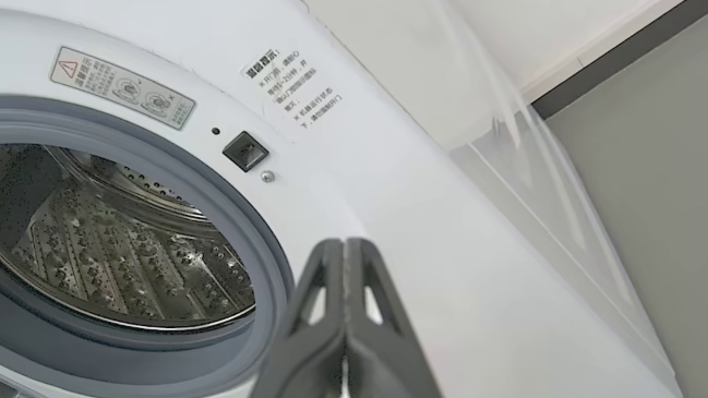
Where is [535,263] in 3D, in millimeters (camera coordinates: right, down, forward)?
(126, 45, 375)

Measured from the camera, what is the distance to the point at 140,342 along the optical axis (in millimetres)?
588

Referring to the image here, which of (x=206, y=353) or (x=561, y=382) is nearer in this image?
(x=561, y=382)

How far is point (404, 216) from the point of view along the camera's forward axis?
1.148 feet

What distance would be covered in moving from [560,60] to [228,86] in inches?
30.21

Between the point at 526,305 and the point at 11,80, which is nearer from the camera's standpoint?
the point at 11,80

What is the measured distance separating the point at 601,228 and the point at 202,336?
1.720 ft

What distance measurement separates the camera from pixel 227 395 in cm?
52.6

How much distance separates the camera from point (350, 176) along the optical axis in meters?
0.333

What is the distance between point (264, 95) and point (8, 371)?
43.7cm

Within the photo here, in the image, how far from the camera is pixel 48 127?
1.108 ft

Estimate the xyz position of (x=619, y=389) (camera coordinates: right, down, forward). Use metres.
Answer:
(0.232, 0.168, 0.465)

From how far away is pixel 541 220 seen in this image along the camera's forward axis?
432mm

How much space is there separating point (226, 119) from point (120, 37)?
76 millimetres

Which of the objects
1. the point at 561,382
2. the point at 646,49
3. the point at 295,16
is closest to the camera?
the point at 295,16

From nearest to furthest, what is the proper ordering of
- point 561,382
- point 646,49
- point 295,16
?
point 295,16, point 561,382, point 646,49

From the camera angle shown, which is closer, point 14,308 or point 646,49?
point 14,308

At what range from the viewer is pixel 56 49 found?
1.007 feet

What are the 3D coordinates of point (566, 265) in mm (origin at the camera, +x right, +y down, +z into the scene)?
(164, 52, 416)

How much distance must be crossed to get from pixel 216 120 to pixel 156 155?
0.168ft

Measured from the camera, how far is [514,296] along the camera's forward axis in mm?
394

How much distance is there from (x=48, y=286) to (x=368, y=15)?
1.542ft

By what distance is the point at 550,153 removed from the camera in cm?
71.9
